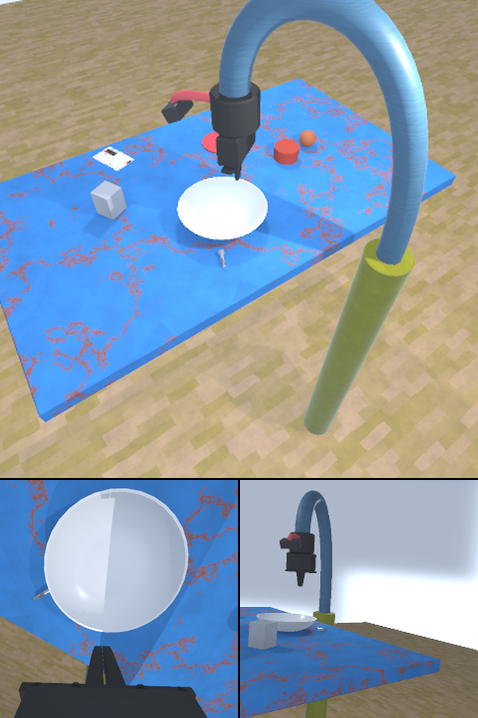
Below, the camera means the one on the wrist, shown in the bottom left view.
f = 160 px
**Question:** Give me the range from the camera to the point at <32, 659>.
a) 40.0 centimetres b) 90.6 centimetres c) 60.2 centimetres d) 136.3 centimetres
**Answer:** d

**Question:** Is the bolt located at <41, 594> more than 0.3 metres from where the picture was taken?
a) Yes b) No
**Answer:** b

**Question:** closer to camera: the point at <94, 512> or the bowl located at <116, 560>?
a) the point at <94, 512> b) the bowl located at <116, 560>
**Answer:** a

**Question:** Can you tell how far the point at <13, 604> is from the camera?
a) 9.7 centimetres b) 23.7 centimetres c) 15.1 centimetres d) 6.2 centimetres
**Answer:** b

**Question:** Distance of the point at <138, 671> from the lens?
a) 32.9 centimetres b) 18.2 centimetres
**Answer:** a

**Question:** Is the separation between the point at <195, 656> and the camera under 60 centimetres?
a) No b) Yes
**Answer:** b

